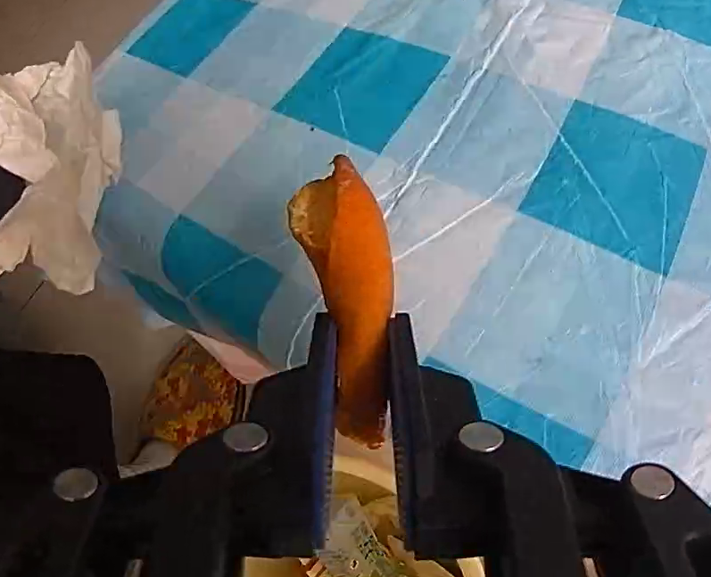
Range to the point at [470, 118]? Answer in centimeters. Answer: Around 19.4 cm
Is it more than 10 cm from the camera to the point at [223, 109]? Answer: Yes
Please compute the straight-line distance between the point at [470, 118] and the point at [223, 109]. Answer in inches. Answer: Around 4.2 in
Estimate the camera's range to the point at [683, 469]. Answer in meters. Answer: Around 0.128 m
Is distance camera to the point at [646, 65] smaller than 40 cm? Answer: Yes
